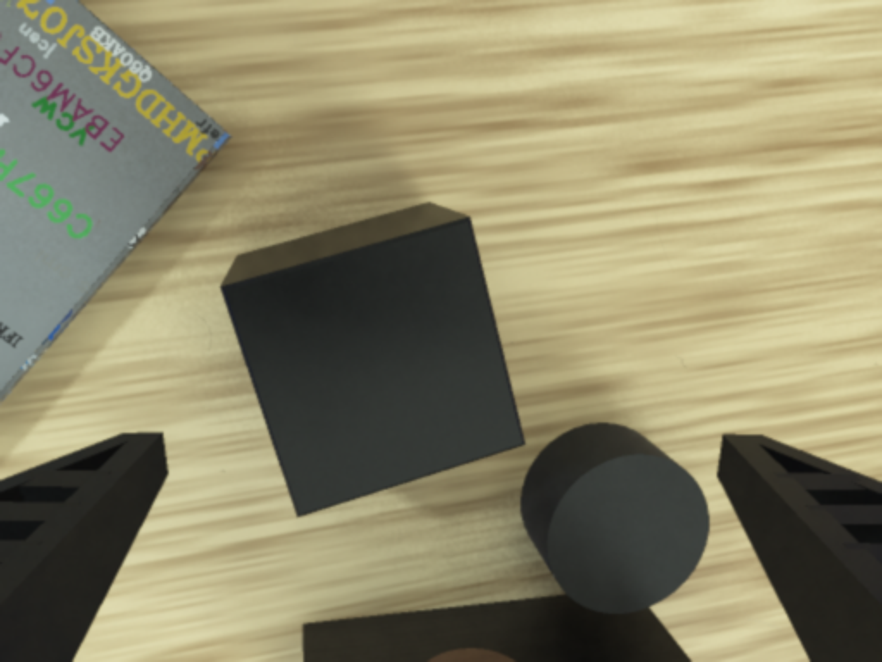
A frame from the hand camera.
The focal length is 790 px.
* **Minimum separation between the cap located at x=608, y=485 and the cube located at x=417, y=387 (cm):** 2.7
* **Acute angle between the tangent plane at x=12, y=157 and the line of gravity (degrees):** 90
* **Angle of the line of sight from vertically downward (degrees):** 16
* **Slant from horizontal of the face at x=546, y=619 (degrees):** 90
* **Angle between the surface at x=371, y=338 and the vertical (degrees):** 90
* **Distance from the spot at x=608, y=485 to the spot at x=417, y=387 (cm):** 6.4
